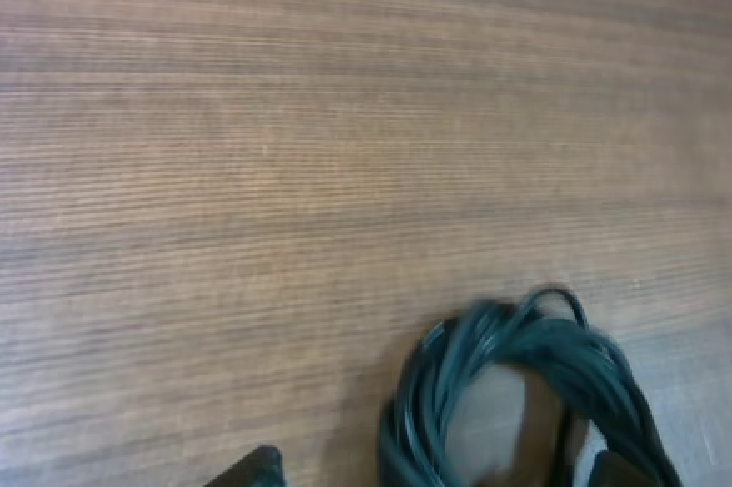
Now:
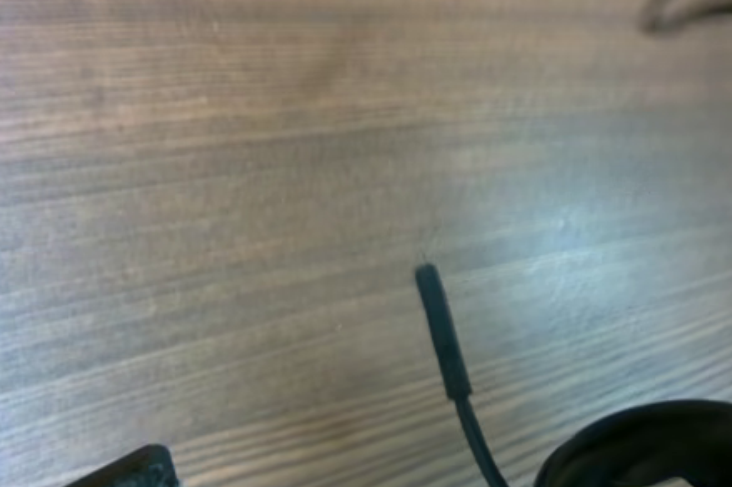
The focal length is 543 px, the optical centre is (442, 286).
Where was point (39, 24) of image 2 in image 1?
out of view
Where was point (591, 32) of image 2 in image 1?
[494, 238]
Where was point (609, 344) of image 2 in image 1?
out of view
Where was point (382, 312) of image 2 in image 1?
out of view
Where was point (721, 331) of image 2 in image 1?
out of view
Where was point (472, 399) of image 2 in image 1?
out of view
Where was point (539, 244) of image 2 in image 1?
out of view
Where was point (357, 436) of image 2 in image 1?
out of view
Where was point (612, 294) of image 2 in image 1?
out of view
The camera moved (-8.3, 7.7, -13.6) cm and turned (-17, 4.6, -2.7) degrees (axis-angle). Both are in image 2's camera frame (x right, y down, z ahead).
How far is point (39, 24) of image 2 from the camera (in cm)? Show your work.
Same point in image 1: out of view, so can't triangulate
Depth: about 20.3 cm
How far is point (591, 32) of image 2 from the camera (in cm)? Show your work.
Same point in image 1: (494, 238)
Lens distortion: small
Corrected for the turn = (494, 238) rotated by (17, -4.6, 2.7) degrees = (458, 68)
Parallax in x = 458 - 591 = -133 px
Pixels from centre = 458 - 442 = 16 px
Depth = (focal length * move right - pixels from centre * move ahead) / parallax = (543 * (-8.3) - 16 * (-13.6)) / (-133) = (-4506.9 - (-217.6)) / (-133) = -4289.3 / (-133) = 32.3 cm
